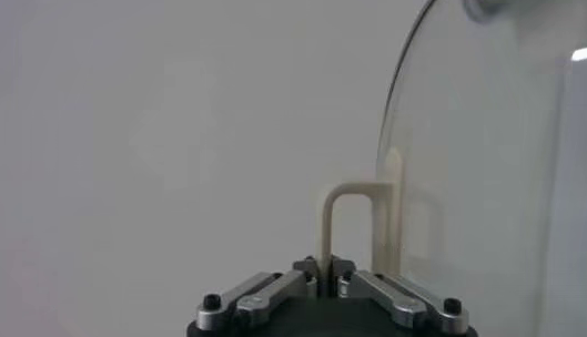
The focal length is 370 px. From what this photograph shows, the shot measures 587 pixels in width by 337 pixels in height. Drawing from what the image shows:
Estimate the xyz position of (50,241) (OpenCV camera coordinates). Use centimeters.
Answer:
(-44.0, 13.2, 67.2)

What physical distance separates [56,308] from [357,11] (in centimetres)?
73.8

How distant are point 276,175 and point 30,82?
0.474 metres

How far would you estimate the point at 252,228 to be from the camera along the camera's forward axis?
601 millimetres

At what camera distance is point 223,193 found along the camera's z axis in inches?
23.91

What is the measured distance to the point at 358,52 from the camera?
0.552 meters

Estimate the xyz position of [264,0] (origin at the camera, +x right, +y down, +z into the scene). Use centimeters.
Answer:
(-4.5, -26.2, 57.4)

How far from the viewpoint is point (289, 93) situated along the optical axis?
1.893ft

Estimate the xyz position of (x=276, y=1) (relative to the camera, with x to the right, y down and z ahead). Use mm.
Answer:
(-26, -259, 570)

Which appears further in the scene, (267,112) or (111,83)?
(111,83)

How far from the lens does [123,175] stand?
63.9cm

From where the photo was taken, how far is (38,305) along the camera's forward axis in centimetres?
68.3

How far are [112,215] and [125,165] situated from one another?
0.092m

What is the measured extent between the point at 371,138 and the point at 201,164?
28.0 centimetres

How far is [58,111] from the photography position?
2.157 feet

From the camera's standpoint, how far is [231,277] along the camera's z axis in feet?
2.015

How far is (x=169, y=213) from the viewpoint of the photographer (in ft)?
2.060

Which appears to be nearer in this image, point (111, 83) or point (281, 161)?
point (281, 161)

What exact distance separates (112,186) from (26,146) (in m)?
0.183

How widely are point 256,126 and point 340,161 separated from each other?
0.144 metres

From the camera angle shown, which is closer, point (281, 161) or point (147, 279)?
point (281, 161)
